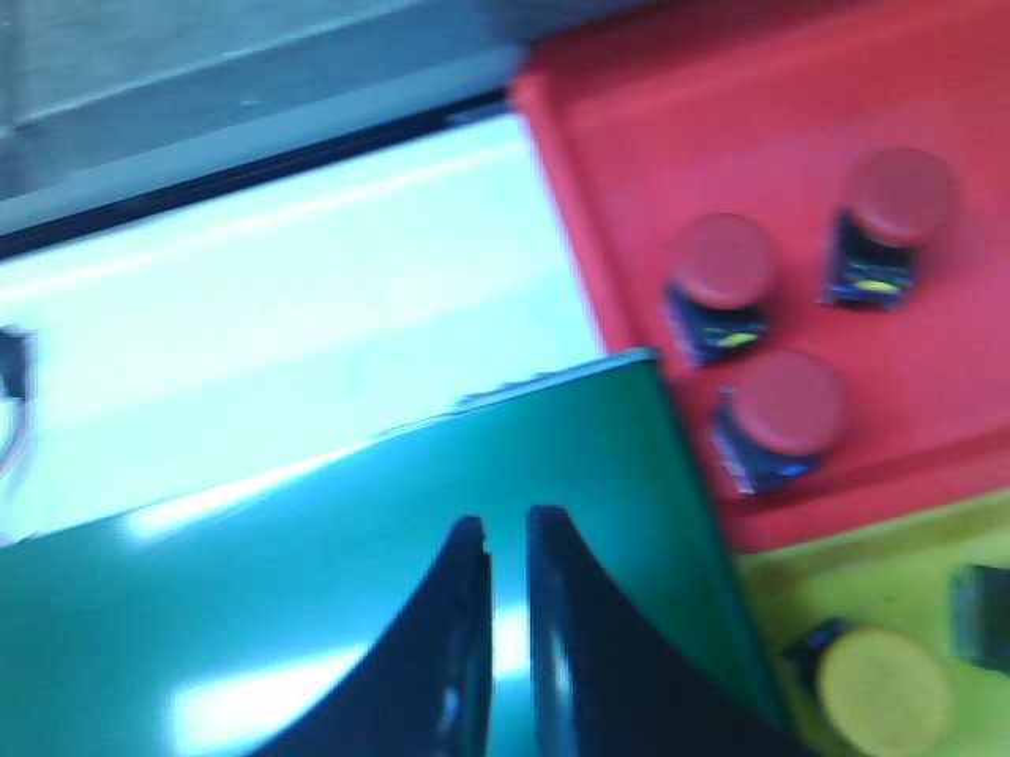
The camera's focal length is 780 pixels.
From where this photo was taken, how far away is the red button seen at (723, 268)? A rough figure will do.
About 11 inches.

Which is further into the scene, the red plastic tray or the yellow button seen at (886, 694)?
The red plastic tray.

